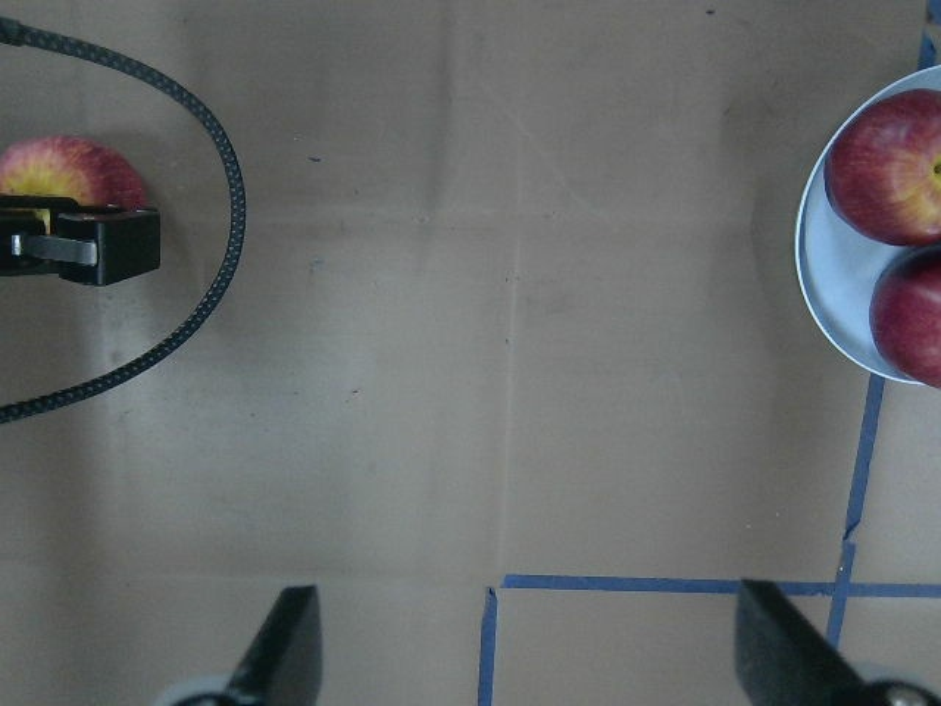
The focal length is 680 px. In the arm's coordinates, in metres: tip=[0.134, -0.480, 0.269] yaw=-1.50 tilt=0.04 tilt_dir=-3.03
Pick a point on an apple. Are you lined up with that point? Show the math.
Apple: pixel (884, 158)
Spot straight below the gripper: (492, 379)
Error right in the image ≈ 0.194 m
Error up in the image ≈ 0.121 m
Image right, in the arm's axes = (cos(yaw), sin(yaw)) = (cos(-1.50), sin(-1.50)) = (0.071, -0.997)
Image up, in the arm's axes = (-sin(yaw), cos(yaw)) = (0.997, 0.071)
Move = error right · image right + error up · image up = 0.194 · (0.071, -0.997) + 0.121 · (0.997, 0.071) = (0.134, -0.185) m
Goal = tip + move = (0.134, -0.480) + (0.134, -0.185) = (0.268, -0.665) m
Distance to move = √(0.134² + (-0.185)²) = 0.228 m
Lined up (within 0.02 m)? 0.228 ≥ 0.02, so no
